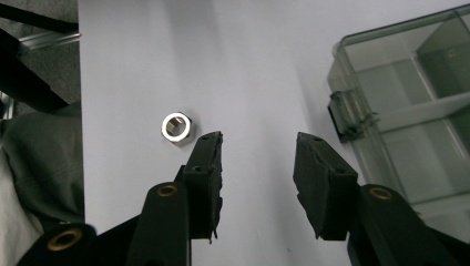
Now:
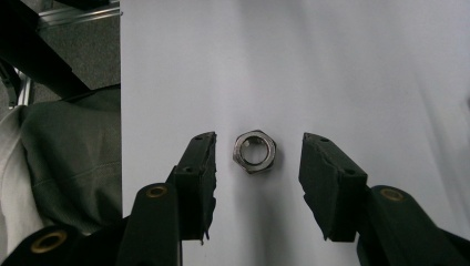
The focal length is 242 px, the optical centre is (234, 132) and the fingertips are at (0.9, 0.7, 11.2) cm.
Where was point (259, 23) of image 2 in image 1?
[185, 36]
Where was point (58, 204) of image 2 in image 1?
[38, 197]
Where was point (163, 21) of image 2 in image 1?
[113, 39]
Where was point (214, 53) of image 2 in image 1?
[152, 61]
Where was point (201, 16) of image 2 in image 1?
[141, 33]
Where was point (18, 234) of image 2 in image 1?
[4, 222]
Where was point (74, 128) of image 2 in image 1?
[50, 133]
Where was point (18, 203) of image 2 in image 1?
[2, 196]
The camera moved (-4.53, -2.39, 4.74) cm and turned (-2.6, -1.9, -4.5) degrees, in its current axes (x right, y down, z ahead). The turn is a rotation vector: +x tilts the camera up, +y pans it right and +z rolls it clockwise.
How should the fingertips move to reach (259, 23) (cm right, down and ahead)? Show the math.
Match in image 1: (185, 36)
Lens distortion: small
With the camera's turn undone = (185, 36) rotated by (2.6, 1.9, 4.5) degrees = (201, 20)
Disparity in x = 201 - 259 = -58 px
Pixels from centre = 201 - 234 = -33 px
Depth = (focal length * move right - pixels from centre * move ahead) / disparity = (242 * (-4.53) - (-33) * 4.74) / (-58) = (-1096.26 - (-156.42)) / (-58) = -939.84 / (-58) = 16.2 cm
Right of the camera = (x - centre x) * depth / focal length = (259 - 234) * 16.2 / 242 = 1.7 cm
Down from the camera = (y - centre y) * depth / focal length = (23 - 132) * 16.2 / 242 = -7.3 cm
From the fingertips = (right, down, depth) - fingertips = (1.7, -7.3, 16.2) - (0.9, 0.7, 11.2) = (0.8, -8.0, 5.0) cm
Between the fingers? no
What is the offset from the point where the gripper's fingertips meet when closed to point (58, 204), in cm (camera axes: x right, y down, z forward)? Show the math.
Match in image 1: (38, 197)
Lens distortion: small
With the camera's turn undone = (38, 197) rotated by (2.6, 1.9, 4.5) degrees = (49, 169)
Disparity in y = 169 - 204 = -35 px
Pixels from centre = 169 - 132 = 37 px
Depth = (focal length * move down - pixels from centre * move ahead) / disparity = (242 * (-2.39) - 37 * 4.74) / (-35) = (-578.38 - 175.38) / (-35) = -753.76 / (-35) = 21.5 cm
Right of the camera ≈ -15.9 cm
Down from the camera ≈ 6.4 cm
From the fingertips = (right, down, depth) - fingertips = (-15.9, 6.4, 21.5) - (0.9, 0.7, 11.2) = (-16.8, 5.7, 10.3) cm
Between the fingers? no
